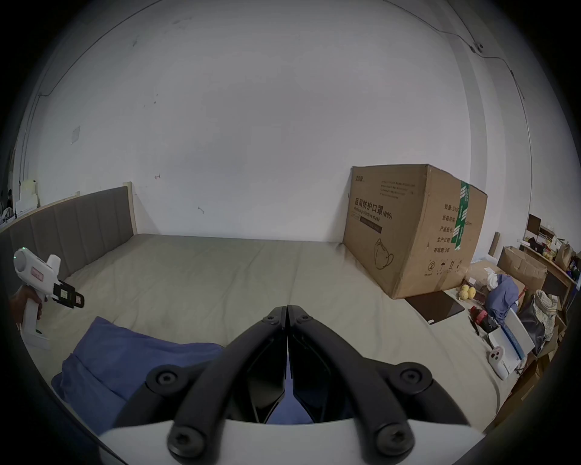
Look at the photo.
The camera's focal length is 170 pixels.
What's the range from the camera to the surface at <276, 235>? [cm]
approx. 107.4 centimetres

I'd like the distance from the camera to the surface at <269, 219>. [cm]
approx. 103.6 centimetres

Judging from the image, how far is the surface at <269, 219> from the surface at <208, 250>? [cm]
approx. 40.6 centimetres

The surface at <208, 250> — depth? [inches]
approx. 32.6 inches

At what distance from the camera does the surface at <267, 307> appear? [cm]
approx. 48.9 centimetres

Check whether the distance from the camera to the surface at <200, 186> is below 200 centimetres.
yep

